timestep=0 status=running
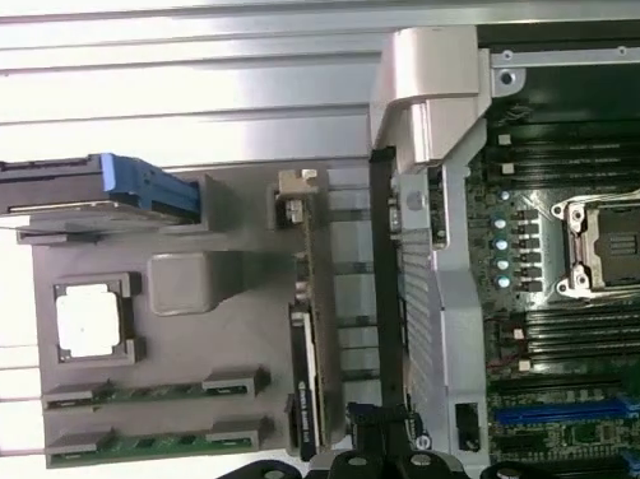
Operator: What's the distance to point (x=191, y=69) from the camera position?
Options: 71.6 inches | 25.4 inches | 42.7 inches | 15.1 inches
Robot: 15.1 inches
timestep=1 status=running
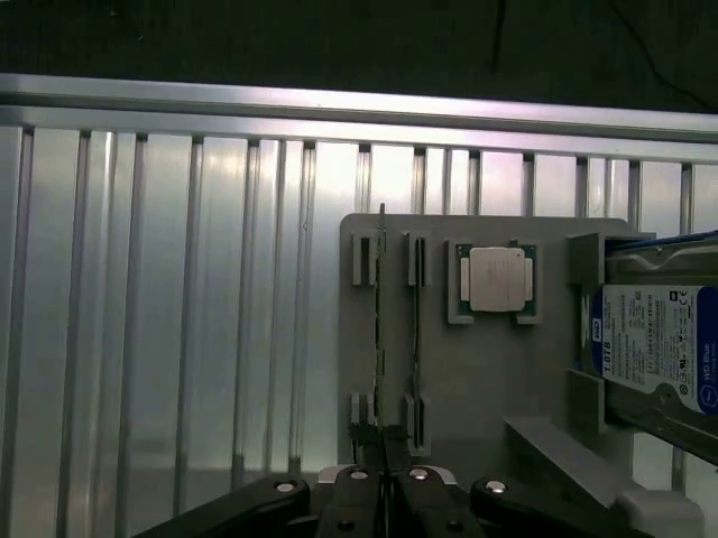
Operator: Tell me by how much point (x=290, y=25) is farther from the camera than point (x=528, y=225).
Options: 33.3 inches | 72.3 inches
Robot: 33.3 inches
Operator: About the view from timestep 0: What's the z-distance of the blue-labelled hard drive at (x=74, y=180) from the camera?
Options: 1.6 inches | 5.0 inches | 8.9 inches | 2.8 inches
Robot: 8.9 inches
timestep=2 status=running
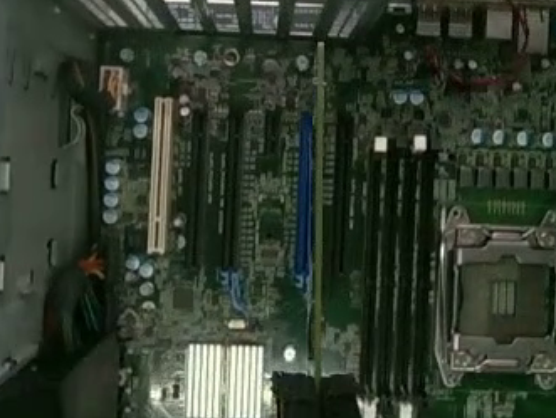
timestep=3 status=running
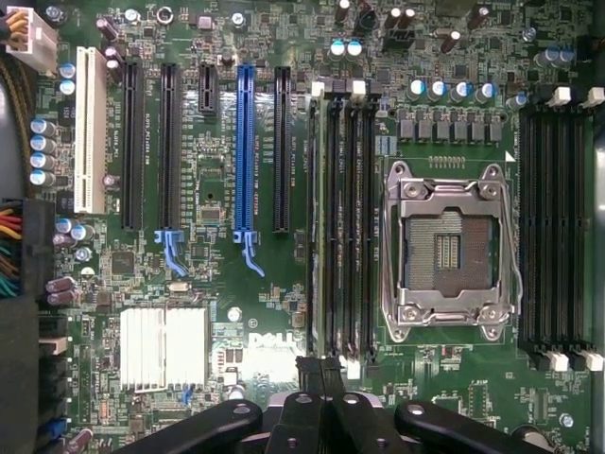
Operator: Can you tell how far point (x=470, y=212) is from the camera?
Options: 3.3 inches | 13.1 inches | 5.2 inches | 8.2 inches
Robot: 8.2 inches
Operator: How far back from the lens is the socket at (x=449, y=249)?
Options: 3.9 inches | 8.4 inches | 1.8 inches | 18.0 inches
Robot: 8.4 inches
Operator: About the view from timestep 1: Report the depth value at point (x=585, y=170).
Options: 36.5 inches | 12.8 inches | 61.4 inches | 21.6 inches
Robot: 12.8 inches
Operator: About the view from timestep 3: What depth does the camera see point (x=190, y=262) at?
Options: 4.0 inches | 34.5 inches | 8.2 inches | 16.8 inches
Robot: 8.2 inches
